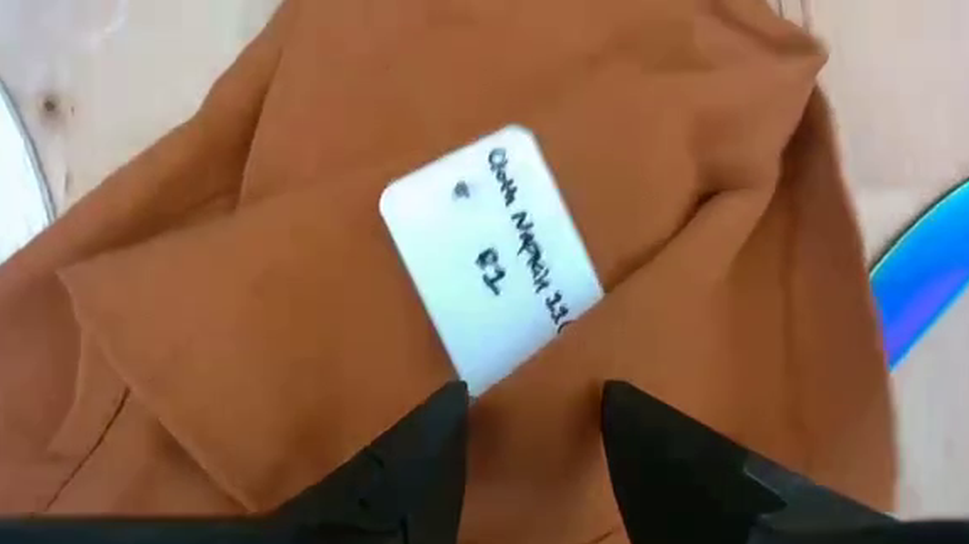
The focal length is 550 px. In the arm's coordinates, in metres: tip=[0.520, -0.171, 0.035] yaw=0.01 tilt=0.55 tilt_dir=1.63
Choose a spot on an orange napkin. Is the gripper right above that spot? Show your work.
Orange napkin: at (277, 304)
Spot straight below the gripper: (533, 398)
Gap right in the image ≈ -0.055 m
Gap up in the image ≈ 0.020 m
Image right, in the arm's axes = (cos(yaw), sin(yaw)) = (cos(0.01), sin(0.01)) = (1.000, 0.010)
Image up, in the arm's axes = (-sin(yaw), cos(yaw)) = (-0.010, 1.000)
Move = gap right * image right + gap up * image up = -0.055 * (1.000, 0.010) + 0.020 * (-0.010, 1.000) = (-0.055, 0.019) m
New position = tip + move = (0.520, -0.171) + (-0.055, 0.019) = (0.465, -0.152) m
Distance to move = sqrt((-0.055)^2 + 0.019^2) = 0.058 m
Lined up (within 0.02 m)? 0.058 >= 0.02, so no
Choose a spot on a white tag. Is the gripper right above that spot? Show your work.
White tag: at (491, 255)
Spot straight below the gripper: (533, 398)
Gap right in the image ≈ -0.009 m
Gap up in the image ≈ 0.029 m
Image right, in the arm's axes = (cos(yaw), sin(yaw)) = (cos(0.01), sin(0.01)) = (1.000, 0.010)
Image up, in the arm's axes = (-sin(yaw), cos(yaw)) = (-0.010, 1.000)
Move = gap right * image right + gap up * image up = -0.009 * (1.000, 0.010) + 0.029 * (-0.010, 1.000) = (-0.009, 0.029) m
New position = tip + move = (0.520, -0.171) + (-0.009, 0.029) = (0.511, -0.142) m
Distance to move = sqrt((-0.009)^2 + 0.029^2) = 0.030 m
Lined up (within 0.02 m)? 0.030 >= 0.02, so no
